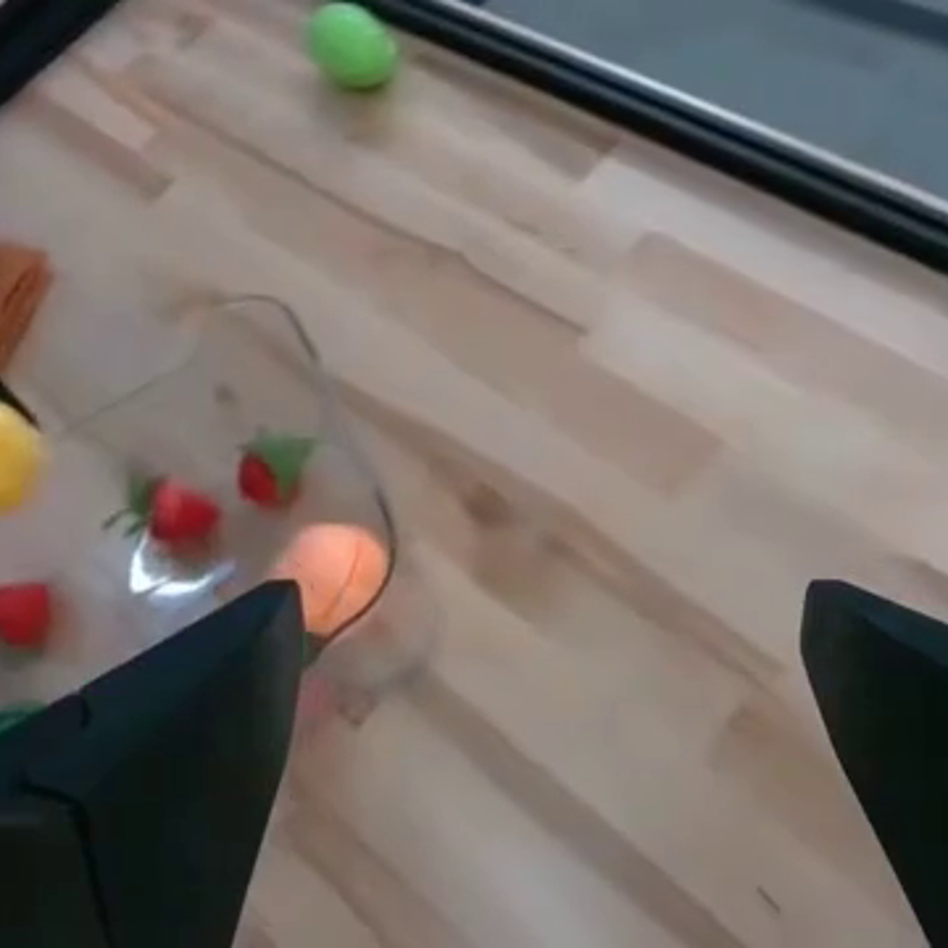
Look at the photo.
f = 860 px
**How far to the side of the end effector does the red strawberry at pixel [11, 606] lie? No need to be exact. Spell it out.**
Left by two hundred sixty millimetres

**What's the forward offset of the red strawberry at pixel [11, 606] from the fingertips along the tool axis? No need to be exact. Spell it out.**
Two hundred eighty-six millimetres

